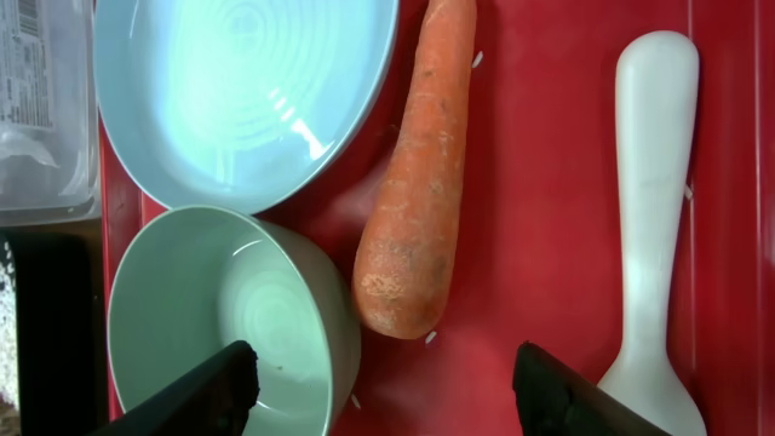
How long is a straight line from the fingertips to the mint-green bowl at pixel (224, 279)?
Something like 13.2 centimetres.

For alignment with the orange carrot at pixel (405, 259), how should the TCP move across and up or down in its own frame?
That's 0.7 centimetres to the right and 0.3 centimetres up.

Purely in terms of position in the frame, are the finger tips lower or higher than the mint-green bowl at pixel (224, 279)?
In the frame, the finger tips appear lower than the mint-green bowl at pixel (224, 279).

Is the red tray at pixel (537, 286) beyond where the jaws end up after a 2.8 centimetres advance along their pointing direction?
yes

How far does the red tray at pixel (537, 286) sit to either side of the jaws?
It comes to 5.7 centimetres to the right.

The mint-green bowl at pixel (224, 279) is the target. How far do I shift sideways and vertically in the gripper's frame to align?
Aligning the claw with the mint-green bowl at pixel (224, 279) in the gripper's frame takes 8.1 centimetres to the left and 4.0 centimetres down.

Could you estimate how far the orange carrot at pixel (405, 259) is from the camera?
Looks like 13.2 centimetres.

